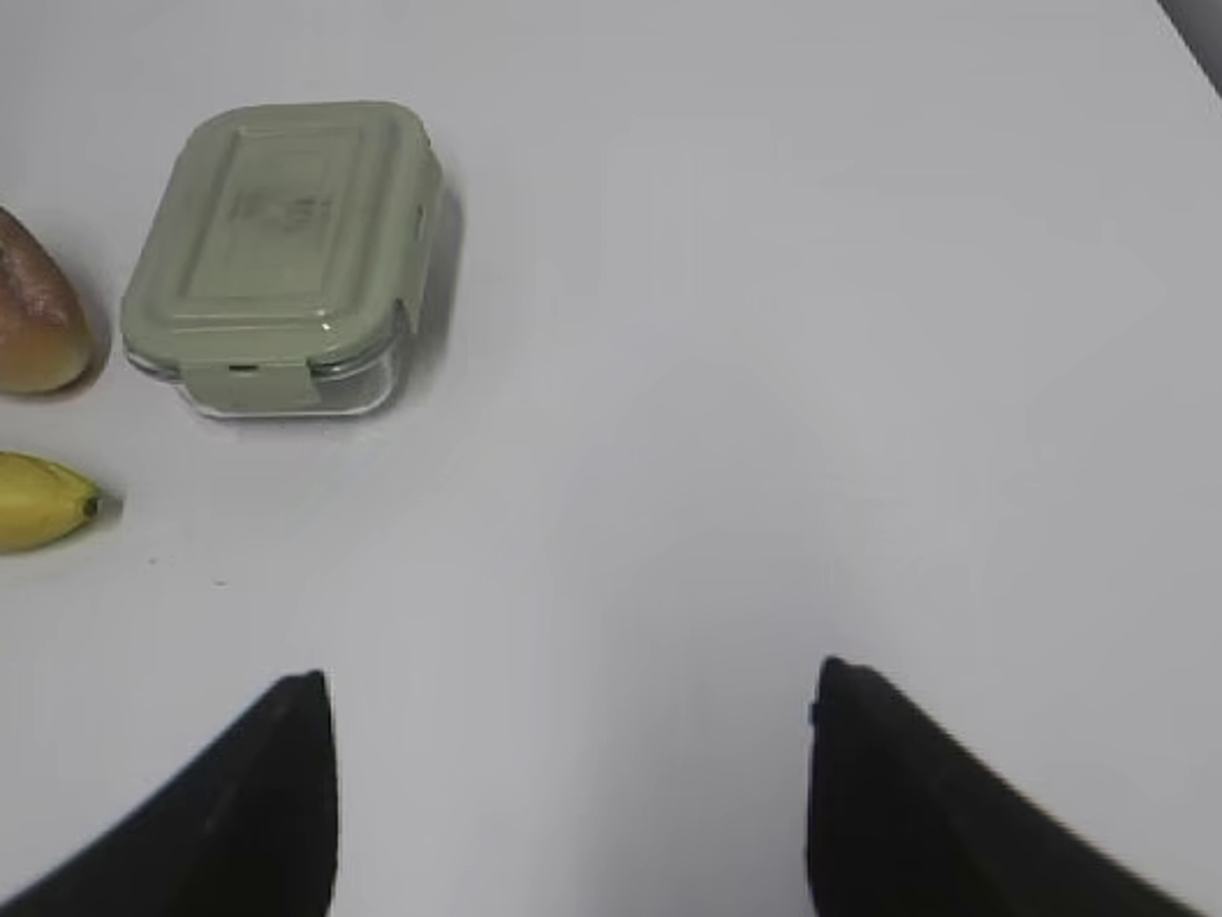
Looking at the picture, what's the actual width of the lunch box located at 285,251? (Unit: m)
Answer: Maybe 0.107 metres.
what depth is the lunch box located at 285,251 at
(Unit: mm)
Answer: The lunch box located at 285,251 sits about 416 millimetres away.
